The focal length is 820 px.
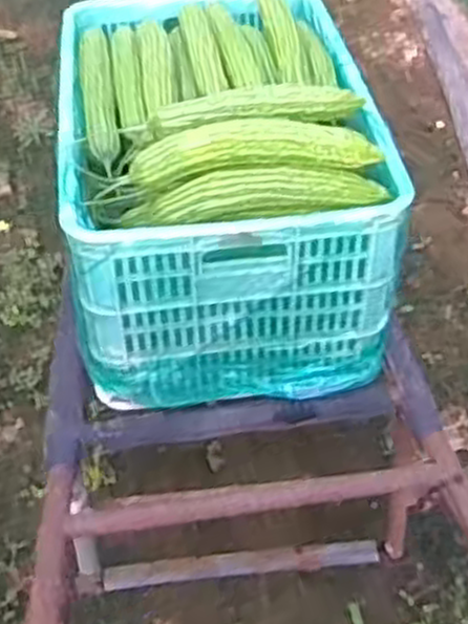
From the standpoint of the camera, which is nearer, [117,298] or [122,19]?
[117,298]

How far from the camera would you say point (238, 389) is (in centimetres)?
114.5

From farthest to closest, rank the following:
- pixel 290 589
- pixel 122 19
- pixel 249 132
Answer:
pixel 290 589, pixel 122 19, pixel 249 132

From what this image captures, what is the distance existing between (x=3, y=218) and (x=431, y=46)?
1.283 m

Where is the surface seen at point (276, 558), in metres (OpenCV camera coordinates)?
(0.073, 0.417, 1.435)

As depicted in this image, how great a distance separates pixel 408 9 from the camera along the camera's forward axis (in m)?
2.377

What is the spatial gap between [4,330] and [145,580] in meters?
0.665

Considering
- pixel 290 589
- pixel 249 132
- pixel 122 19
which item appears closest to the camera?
pixel 249 132

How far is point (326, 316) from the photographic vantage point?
3.507ft

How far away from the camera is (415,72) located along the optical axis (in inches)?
87.38

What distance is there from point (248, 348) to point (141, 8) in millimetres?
627

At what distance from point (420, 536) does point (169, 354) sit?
69.5cm

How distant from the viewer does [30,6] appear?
7.750 ft

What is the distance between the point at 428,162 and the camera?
2065mm

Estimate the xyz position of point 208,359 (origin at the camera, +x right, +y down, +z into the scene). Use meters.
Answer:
(-0.034, 0.061, 1.112)

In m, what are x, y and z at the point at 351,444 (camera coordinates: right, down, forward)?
(0.240, 0.268, 1.707)

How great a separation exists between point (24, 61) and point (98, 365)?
139.3 centimetres

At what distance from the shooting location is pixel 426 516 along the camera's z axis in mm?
1532

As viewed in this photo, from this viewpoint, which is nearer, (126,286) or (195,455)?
(126,286)

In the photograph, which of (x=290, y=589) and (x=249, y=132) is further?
(x=290, y=589)

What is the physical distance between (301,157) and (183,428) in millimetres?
430

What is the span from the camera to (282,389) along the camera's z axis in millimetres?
1142

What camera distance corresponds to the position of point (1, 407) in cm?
169.9
